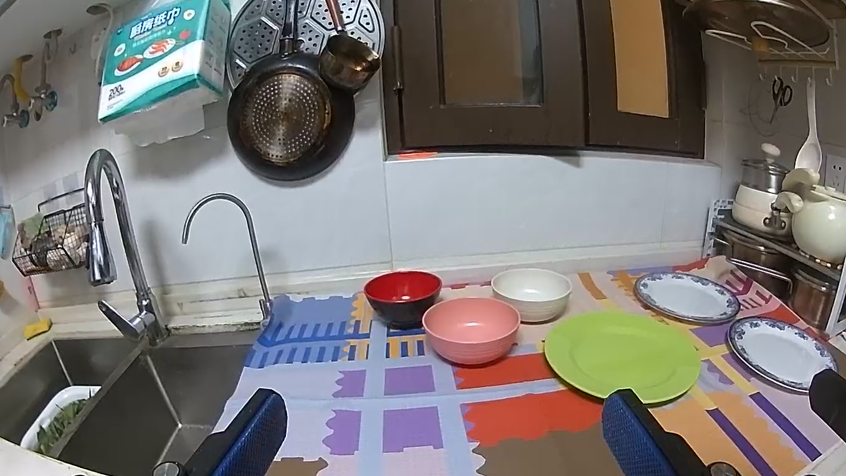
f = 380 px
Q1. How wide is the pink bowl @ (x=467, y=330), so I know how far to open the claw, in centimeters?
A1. 12.2 cm

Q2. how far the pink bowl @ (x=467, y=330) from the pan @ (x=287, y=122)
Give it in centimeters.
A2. 42.7 cm

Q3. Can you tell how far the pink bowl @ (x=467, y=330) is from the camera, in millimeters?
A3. 535 mm

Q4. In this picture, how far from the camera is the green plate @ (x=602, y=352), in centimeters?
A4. 47.9 cm

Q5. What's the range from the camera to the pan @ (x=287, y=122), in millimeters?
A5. 533 mm

